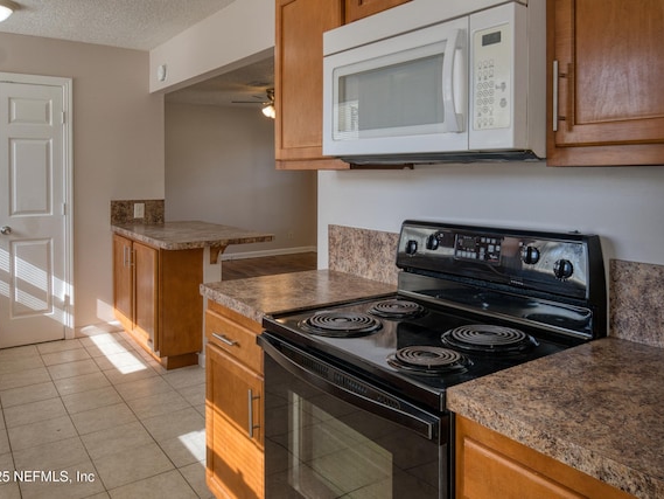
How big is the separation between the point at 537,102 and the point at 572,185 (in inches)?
13.4

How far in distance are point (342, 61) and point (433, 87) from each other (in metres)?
0.40

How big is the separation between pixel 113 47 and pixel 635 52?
416 centimetres

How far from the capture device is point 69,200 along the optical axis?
169 inches

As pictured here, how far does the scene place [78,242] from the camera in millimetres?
4378

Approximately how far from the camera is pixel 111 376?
362 cm

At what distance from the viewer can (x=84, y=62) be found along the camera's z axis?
4.32 meters

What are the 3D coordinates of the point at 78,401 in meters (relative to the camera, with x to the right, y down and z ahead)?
(-1.42, 0.85, 3.21)

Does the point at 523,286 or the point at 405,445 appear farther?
the point at 523,286

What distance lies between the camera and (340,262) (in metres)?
2.43

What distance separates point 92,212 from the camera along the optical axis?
443 cm

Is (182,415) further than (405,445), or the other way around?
(182,415)

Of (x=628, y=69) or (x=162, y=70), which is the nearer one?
(x=628, y=69)

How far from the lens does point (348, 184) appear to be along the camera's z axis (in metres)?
2.37

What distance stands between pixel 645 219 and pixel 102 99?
13.5 feet

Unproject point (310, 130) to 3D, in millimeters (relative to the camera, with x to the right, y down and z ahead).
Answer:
(-74, -424, 2033)

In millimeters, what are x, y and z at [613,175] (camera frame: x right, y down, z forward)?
(708, -185, 1425)

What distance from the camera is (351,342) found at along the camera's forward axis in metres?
1.43

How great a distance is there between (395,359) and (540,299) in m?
0.51

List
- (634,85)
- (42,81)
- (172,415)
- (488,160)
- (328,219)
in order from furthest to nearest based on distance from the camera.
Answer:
(42,81), (172,415), (328,219), (488,160), (634,85)

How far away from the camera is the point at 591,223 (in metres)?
1.49

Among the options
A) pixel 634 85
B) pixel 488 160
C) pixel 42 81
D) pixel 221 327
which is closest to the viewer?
pixel 634 85

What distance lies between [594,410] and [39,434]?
2.69 meters
